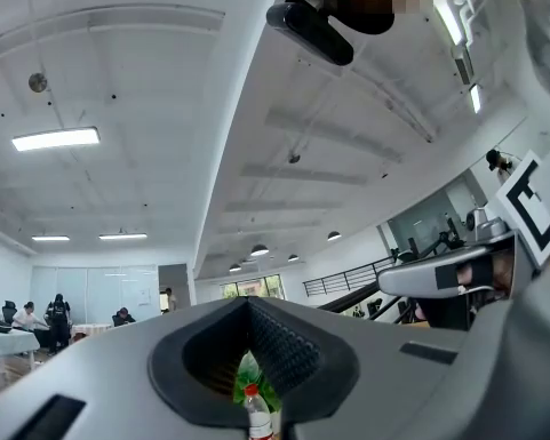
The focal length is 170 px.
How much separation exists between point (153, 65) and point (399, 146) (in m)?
5.780

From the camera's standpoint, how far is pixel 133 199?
3.231 meters

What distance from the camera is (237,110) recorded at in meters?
0.874

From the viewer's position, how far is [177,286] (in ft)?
14.133

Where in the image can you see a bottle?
[258,430]

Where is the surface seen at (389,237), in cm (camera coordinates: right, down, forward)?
(432.2, 65.5, 610.1)

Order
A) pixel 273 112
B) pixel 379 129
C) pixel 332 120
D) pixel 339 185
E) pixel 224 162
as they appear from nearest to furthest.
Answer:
pixel 224 162
pixel 273 112
pixel 332 120
pixel 379 129
pixel 339 185

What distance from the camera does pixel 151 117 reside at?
1.855m

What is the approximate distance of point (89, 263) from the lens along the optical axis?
314.9cm

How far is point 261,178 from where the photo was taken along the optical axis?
4064 mm

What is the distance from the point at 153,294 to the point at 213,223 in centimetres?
354.4

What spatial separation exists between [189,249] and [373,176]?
6.465 metres

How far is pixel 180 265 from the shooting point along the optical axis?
4.568 metres

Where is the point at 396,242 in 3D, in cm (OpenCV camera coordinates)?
(458.9, 86.9, 602.4)

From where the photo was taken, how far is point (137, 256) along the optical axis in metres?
3.984

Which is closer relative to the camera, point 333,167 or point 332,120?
point 332,120

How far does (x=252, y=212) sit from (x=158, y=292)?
354.4cm

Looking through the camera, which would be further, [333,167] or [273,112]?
[333,167]
